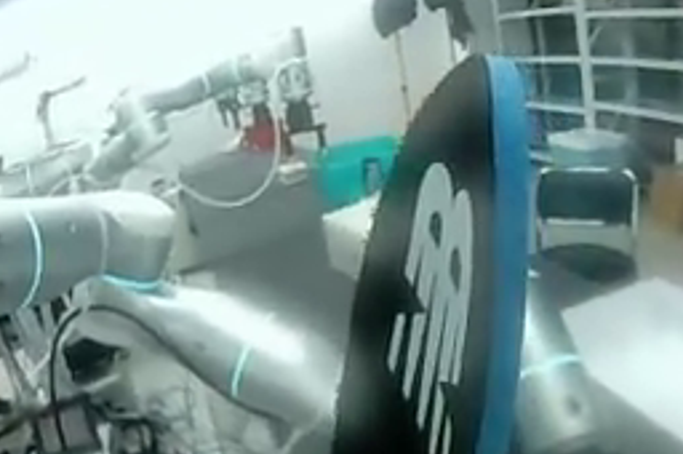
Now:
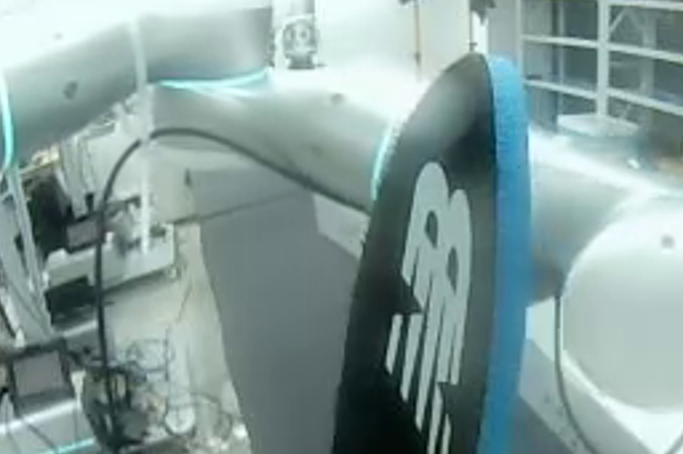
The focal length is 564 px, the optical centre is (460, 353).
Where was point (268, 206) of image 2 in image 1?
[275, 249]
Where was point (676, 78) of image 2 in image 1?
[659, 84]
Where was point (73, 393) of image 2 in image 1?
[100, 446]
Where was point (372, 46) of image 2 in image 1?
[361, 83]
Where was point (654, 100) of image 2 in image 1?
[641, 108]
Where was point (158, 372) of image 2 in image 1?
[182, 420]
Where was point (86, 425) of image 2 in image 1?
out of view
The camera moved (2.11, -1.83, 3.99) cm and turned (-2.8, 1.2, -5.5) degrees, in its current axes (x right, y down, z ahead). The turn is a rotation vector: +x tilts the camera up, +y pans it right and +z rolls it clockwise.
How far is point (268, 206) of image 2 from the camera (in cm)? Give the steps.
In image 1: (275, 249)
Lens distortion: too large to triangulate
Estimated depth ≈ 154.2 cm
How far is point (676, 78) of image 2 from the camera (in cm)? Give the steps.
In image 1: (659, 84)
Lens distortion: too large to triangulate
Estimated depth ≈ 352.0 cm
